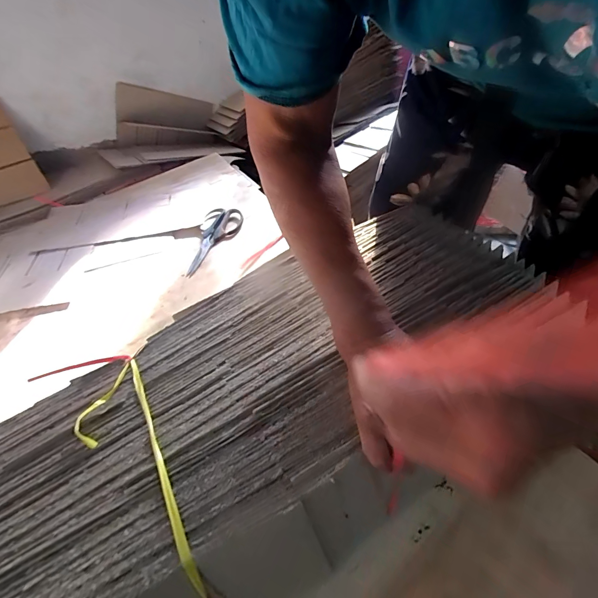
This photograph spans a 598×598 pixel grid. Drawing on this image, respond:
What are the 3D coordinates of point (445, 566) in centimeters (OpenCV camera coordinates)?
(14.4, 25.8, 34.1)

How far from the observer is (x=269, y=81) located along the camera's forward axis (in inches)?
9.29

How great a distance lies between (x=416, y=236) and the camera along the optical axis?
17.83 inches

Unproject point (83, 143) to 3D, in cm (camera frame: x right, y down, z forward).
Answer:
(-57.2, -41.8, 90.4)

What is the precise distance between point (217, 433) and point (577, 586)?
359 millimetres

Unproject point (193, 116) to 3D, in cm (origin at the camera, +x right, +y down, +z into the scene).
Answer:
(-32.0, -56.0, 101.4)

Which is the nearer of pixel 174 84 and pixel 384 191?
pixel 384 191

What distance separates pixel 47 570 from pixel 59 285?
493 millimetres

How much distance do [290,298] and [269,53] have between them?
0.813 ft

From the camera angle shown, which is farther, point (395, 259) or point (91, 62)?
point (91, 62)

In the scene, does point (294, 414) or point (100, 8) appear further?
point (100, 8)

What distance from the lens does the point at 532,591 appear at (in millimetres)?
324

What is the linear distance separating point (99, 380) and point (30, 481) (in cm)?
9.2

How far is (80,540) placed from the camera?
276 mm

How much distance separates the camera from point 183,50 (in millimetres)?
957

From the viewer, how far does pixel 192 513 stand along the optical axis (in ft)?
0.910

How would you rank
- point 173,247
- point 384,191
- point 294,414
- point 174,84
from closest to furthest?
1. point 294,414
2. point 384,191
3. point 173,247
4. point 174,84

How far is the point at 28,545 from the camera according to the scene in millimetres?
279

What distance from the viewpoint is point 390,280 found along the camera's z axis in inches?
15.96

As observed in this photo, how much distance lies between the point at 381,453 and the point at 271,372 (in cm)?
12.6

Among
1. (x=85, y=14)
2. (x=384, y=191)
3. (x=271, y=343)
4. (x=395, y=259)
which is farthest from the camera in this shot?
(x=85, y=14)

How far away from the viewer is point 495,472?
0.130 meters

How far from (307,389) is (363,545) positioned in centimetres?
16.9
